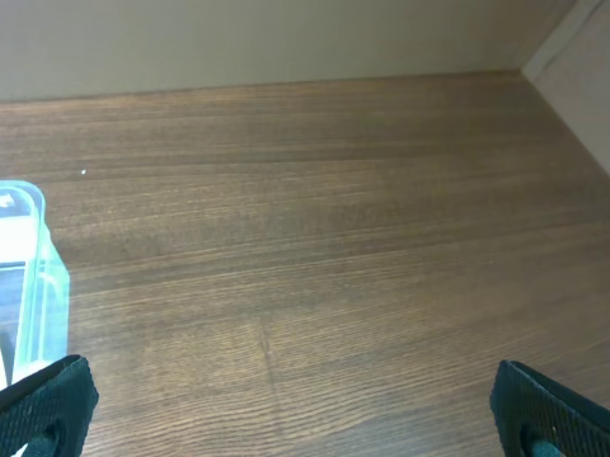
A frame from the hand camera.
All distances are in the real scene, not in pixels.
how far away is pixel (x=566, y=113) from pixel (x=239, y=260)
Somewhere around 50.9 centimetres.
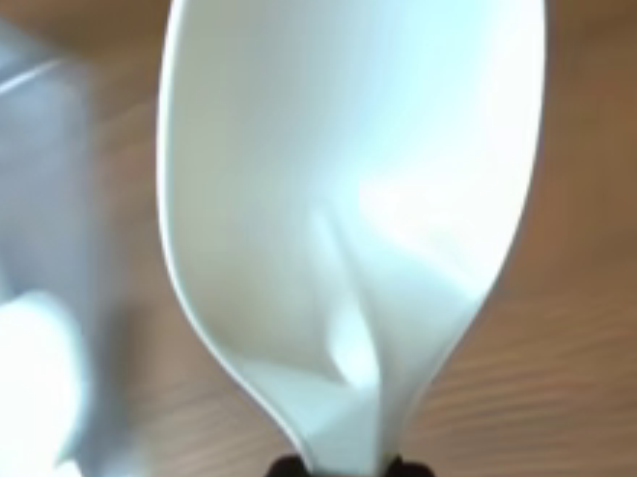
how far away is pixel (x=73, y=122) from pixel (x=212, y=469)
Somewhere around 12.6 centimetres.
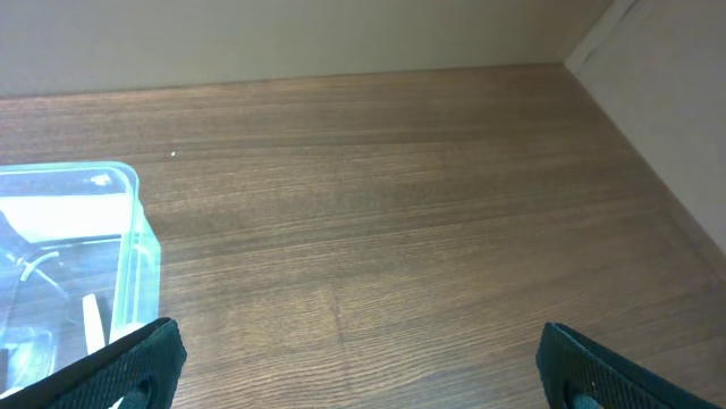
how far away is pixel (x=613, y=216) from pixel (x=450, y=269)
Somewhere around 24.0 centimetres.
